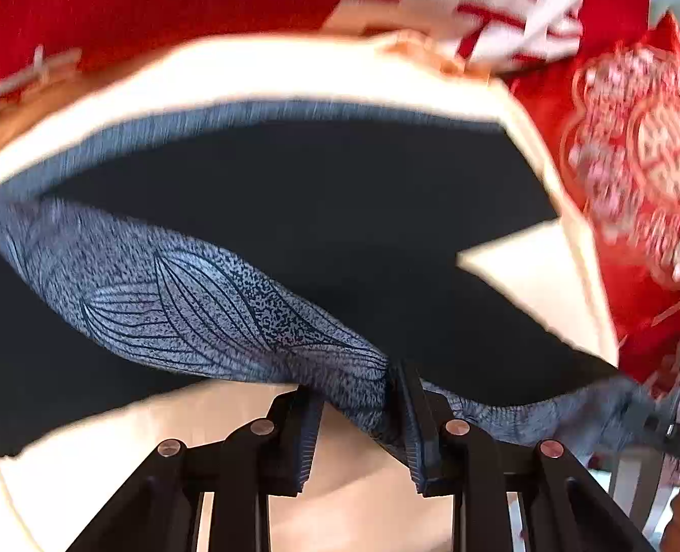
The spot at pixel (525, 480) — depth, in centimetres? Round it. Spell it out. Six centimetres.
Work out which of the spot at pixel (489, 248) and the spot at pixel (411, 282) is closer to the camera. The spot at pixel (411, 282).
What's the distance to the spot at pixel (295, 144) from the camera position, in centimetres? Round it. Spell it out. Nineteen centimetres.
